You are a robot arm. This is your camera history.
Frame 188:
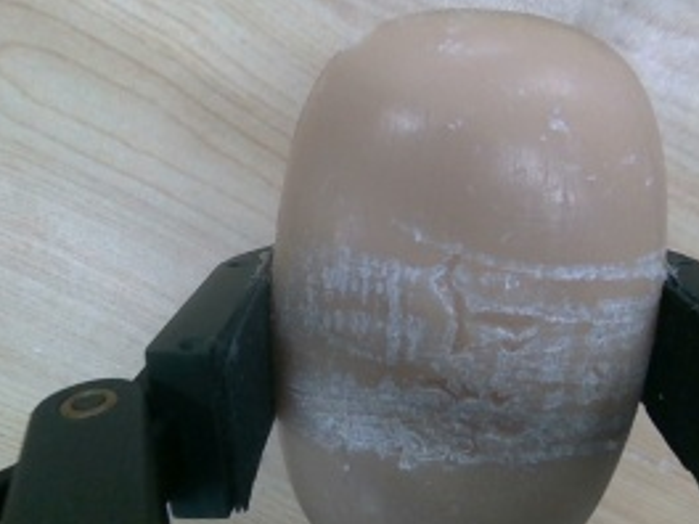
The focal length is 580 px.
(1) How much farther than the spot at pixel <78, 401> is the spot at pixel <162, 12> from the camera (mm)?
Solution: 61 millimeters.
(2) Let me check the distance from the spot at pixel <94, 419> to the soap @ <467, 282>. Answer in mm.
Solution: 45 millimeters.
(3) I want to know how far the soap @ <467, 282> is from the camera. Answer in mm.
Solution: 70 millimeters.
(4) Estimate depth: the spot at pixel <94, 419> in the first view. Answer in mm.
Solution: 66 millimeters.
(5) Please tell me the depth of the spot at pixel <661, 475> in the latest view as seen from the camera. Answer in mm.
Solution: 154 millimeters.
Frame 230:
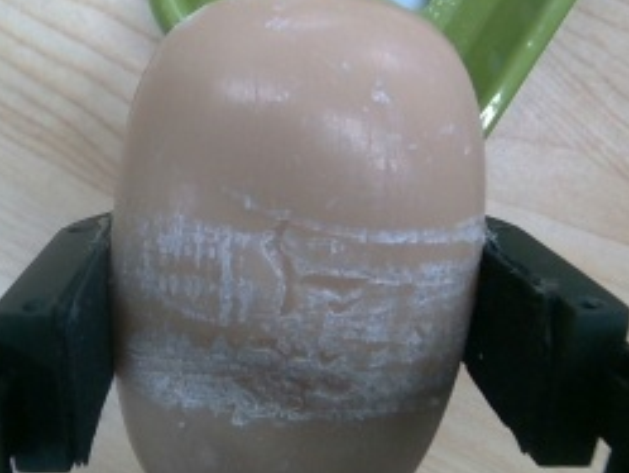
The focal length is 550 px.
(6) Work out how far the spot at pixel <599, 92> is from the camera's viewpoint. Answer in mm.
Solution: 180 millimeters.
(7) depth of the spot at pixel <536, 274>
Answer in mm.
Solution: 80 millimeters.
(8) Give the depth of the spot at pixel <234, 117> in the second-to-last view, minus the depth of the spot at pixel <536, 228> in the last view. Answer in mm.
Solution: -50 millimeters.
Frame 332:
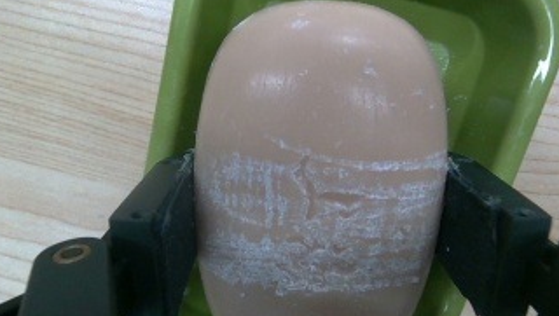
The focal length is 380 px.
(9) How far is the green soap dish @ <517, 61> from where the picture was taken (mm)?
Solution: 90 millimeters.
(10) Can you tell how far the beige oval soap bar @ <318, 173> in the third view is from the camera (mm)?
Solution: 72 millimeters.
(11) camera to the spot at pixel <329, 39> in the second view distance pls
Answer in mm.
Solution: 70 millimeters.
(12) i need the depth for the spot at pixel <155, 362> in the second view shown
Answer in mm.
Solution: 77 millimeters.
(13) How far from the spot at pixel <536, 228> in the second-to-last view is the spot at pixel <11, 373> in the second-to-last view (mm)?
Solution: 166 millimeters.
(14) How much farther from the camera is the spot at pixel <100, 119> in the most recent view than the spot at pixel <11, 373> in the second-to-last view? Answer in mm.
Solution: 67 millimeters.
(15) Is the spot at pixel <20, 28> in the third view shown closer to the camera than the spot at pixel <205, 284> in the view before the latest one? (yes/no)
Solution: No.
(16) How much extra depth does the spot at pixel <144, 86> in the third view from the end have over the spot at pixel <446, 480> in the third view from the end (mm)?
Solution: 61 millimeters.
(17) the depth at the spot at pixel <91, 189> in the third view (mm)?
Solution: 136 millimeters.
